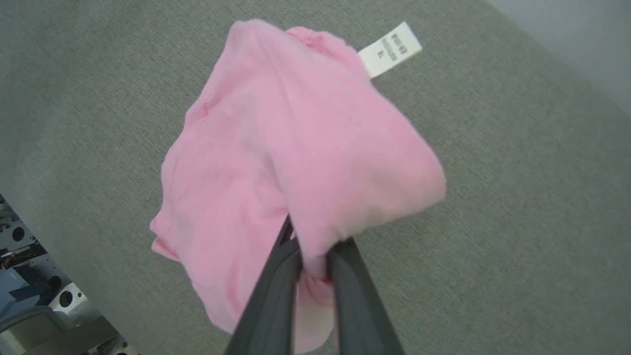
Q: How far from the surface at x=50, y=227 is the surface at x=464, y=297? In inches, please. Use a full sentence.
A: Measured in 3D, the distance from the surface at x=464, y=297 to the surface at x=50, y=227 is 14.6 inches.
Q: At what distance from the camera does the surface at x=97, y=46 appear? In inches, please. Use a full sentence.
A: In camera coordinates, the surface at x=97, y=46 has a depth of 8.6 inches.
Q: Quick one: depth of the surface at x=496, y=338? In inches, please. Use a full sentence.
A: The range from the camera to the surface at x=496, y=338 is 7.5 inches.
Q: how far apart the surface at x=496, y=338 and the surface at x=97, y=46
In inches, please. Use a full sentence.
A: A straight line from the surface at x=496, y=338 to the surface at x=97, y=46 would be 17.1 inches long.
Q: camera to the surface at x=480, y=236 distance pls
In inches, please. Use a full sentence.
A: The z-distance from the camera to the surface at x=480, y=236 is 7.8 inches.
